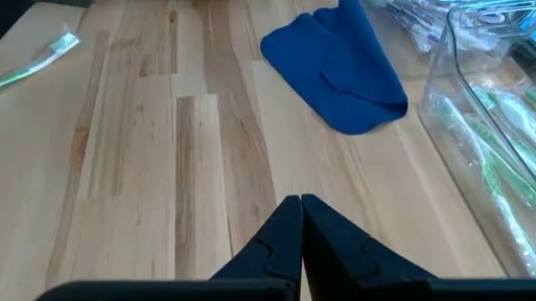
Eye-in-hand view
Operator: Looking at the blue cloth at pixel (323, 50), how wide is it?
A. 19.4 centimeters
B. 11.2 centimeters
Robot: B
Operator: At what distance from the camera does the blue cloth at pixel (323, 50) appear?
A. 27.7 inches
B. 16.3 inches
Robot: B
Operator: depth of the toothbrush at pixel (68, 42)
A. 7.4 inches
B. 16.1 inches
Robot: B
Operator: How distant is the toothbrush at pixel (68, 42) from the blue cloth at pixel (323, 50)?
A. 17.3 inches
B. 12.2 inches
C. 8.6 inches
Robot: B
